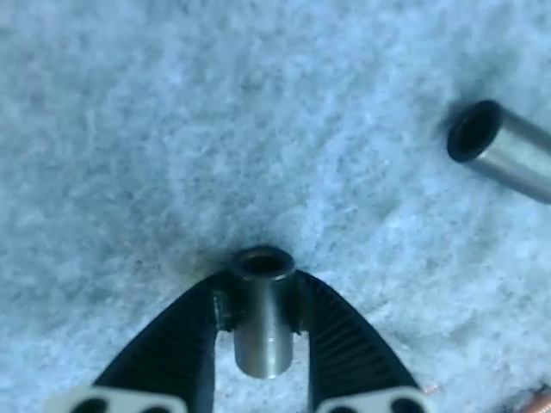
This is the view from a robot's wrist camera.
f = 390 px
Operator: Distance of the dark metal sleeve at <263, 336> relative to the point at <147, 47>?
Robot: 8.0 cm
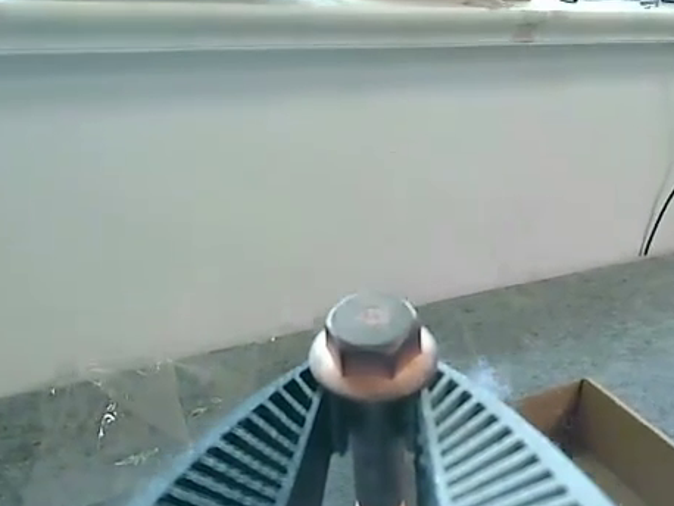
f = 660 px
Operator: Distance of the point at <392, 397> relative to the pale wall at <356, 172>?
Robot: 43.7 cm
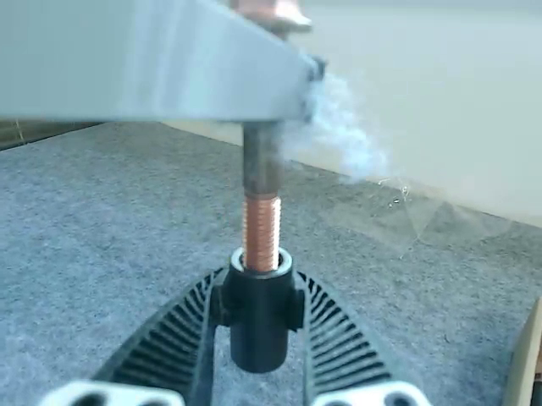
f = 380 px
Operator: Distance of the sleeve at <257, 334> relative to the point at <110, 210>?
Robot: 37.4 cm
